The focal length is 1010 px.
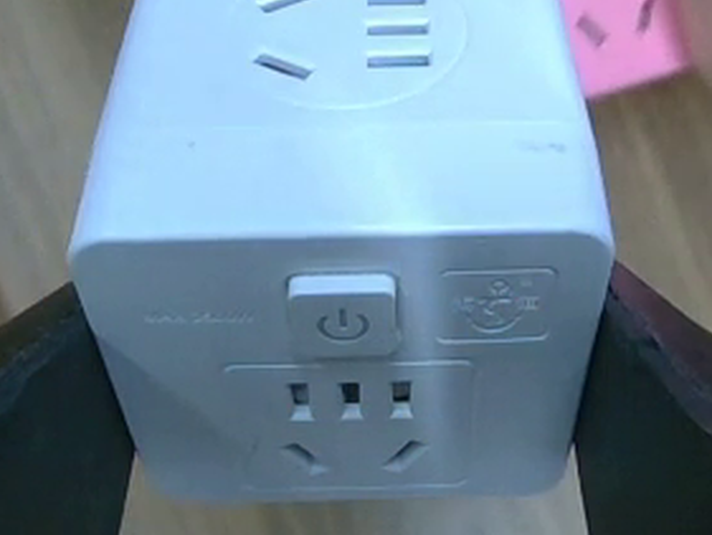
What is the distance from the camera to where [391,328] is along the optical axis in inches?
4.44

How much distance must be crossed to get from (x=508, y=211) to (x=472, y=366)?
0.023 meters

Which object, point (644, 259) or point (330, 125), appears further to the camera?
point (644, 259)

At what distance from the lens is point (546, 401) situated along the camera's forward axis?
0.126m

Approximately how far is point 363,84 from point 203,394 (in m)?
0.042

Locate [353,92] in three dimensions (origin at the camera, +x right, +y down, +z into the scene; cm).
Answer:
(0.0, -2.0, 11.6)

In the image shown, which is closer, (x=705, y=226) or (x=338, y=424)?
(x=338, y=424)

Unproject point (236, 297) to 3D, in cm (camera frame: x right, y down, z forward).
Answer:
(-1.3, 0.3, 11.1)

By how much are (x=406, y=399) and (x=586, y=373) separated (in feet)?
0.073

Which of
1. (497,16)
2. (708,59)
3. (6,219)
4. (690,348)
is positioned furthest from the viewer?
(6,219)

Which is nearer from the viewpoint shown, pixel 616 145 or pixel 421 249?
pixel 421 249

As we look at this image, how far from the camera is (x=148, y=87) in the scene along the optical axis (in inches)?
4.63

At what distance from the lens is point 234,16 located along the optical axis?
4.92 inches

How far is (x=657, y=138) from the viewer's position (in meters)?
0.251

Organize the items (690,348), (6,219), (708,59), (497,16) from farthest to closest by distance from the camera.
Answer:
(6,219) → (708,59) → (497,16) → (690,348)

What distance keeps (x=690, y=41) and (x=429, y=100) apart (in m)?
0.122

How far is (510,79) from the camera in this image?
0.117 m

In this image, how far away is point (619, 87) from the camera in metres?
0.220

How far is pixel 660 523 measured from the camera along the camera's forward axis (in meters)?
0.096

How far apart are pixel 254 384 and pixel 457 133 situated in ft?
0.128

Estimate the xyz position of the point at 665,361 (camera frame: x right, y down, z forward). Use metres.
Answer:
(0.030, 0.009, 0.098)

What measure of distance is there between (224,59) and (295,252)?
0.029m

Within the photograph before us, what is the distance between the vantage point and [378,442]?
0.133m
